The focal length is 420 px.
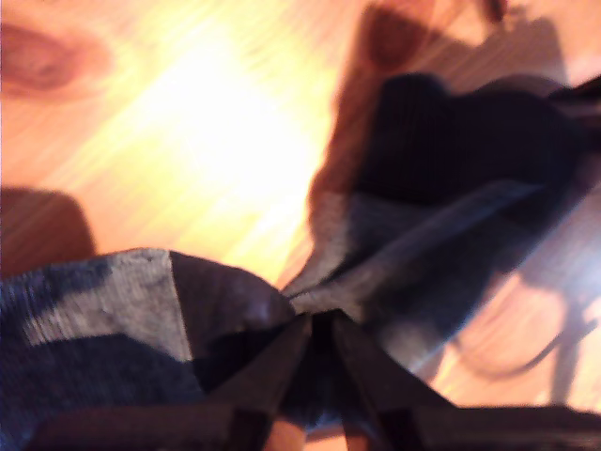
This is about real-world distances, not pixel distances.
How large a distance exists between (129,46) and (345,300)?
3.52 inches

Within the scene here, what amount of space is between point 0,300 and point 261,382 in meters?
0.063

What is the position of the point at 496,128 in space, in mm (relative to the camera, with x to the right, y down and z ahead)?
(63, -36, 144)

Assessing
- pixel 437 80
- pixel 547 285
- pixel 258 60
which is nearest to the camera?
pixel 258 60

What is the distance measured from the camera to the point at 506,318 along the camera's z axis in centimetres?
16.6

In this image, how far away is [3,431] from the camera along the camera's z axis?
0.100 metres

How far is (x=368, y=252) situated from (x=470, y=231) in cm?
3.4

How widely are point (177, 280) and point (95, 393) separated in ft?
0.108

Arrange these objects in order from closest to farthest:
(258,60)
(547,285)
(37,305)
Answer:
(37,305)
(258,60)
(547,285)

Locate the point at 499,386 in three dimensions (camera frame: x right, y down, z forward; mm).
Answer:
(74, 61, 169)

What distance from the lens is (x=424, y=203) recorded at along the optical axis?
0.451ft

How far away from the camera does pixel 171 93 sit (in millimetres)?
113

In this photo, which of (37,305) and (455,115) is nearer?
(37,305)

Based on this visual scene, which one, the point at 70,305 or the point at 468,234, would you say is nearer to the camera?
the point at 70,305

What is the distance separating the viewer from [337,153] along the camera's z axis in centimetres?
13.2

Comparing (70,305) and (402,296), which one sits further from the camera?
(402,296)

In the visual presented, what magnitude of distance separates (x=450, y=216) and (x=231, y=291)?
0.239ft

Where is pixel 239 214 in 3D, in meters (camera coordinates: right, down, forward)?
(-0.021, -0.006, 0.123)

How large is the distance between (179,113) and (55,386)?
74mm

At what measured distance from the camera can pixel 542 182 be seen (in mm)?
145

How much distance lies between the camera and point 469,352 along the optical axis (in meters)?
0.161

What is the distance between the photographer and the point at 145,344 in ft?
0.345

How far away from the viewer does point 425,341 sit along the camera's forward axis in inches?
5.10
